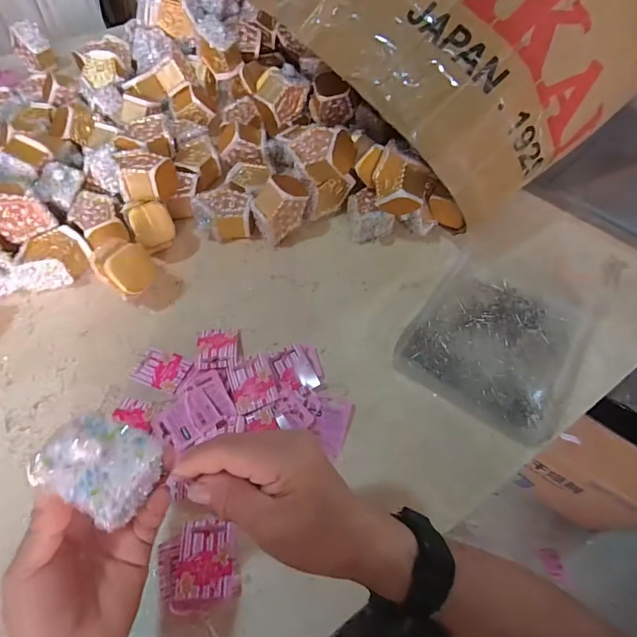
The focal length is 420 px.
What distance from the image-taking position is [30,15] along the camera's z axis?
4.086 ft

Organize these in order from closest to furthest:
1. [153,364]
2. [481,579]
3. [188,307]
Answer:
[481,579] → [153,364] → [188,307]

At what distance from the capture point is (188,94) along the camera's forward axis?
2.376 ft

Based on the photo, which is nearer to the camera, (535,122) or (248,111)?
(535,122)

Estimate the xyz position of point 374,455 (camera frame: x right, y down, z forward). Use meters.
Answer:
(0.060, 0.147, 0.449)

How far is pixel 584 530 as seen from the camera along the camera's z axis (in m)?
1.225

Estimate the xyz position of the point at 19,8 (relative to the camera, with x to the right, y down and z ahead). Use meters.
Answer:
(-0.871, -0.903, 1.225)

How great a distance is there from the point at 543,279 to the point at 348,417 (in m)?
0.426

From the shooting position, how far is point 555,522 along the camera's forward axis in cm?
125.6

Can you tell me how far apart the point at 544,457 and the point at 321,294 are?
883 millimetres

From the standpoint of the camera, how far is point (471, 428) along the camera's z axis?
1.551ft

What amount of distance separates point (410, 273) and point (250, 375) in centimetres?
26.1

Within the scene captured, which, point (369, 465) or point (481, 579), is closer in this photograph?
point (481, 579)

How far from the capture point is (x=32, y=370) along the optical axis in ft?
1.611

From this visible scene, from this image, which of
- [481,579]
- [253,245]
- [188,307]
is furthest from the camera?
[253,245]

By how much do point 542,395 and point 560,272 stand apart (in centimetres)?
28.1

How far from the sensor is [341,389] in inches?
18.89

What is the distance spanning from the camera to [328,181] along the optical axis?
0.601 meters

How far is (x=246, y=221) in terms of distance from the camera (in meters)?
0.583

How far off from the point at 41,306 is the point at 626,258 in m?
0.899

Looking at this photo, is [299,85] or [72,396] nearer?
[72,396]

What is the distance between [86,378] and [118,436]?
27.2cm

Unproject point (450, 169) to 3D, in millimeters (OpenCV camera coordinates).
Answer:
(149, -168, 474)
